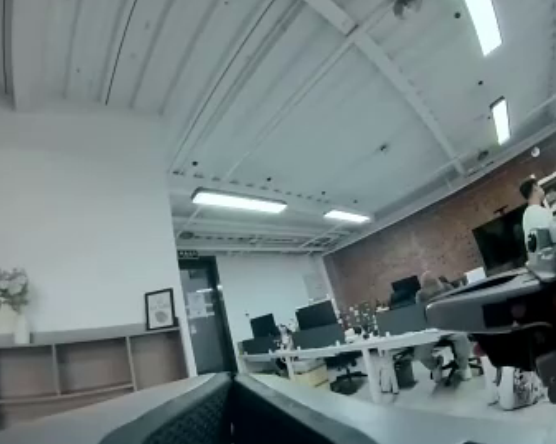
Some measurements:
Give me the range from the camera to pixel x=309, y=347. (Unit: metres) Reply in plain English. 3.07 m or so.
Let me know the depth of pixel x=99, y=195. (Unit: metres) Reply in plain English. Roughly 1.22 m.
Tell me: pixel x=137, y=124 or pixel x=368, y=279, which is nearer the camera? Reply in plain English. Going with pixel x=137, y=124.
